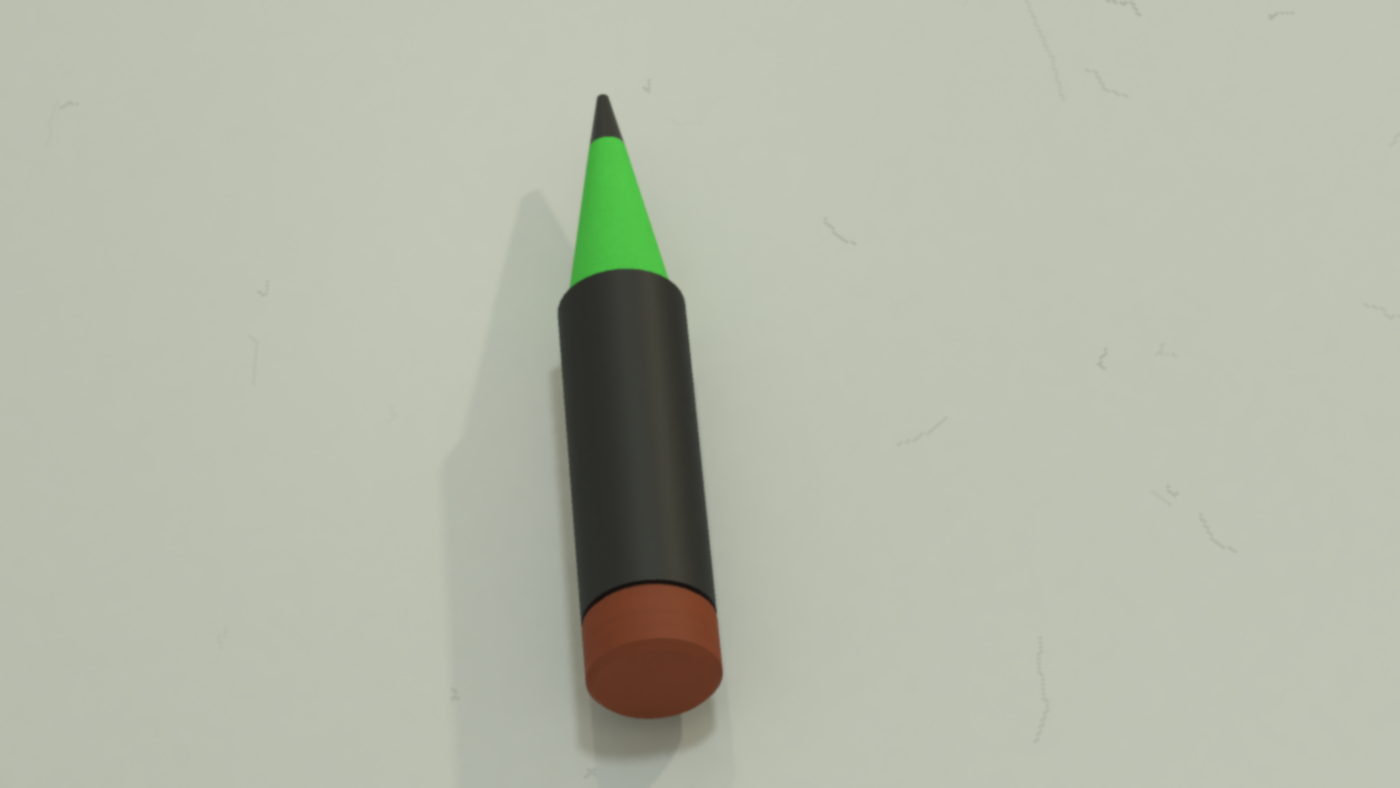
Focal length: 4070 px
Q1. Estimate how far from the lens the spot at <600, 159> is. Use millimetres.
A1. 566mm.

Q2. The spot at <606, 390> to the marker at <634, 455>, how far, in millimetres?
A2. 12mm.

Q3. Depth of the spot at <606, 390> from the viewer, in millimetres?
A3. 534mm.

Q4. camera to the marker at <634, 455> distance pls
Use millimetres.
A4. 527mm.

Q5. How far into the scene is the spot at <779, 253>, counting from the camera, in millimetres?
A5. 570mm.

